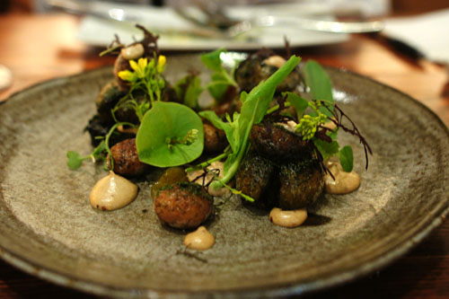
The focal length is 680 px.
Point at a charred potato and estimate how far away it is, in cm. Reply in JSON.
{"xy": [279, 143], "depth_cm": 34.2}
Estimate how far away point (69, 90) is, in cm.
46.4
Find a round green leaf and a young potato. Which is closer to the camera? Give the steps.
Round green leaf: at (167, 131), depth ≈ 37.9 cm
Young potato: at (183, 205), depth ≈ 33.3 cm
Comparison: 33.3 < 37.9
Closer to the camera: young potato
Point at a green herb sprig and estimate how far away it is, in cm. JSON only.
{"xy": [247, 118], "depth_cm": 36.0}
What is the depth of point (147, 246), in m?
0.328
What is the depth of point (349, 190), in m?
0.368
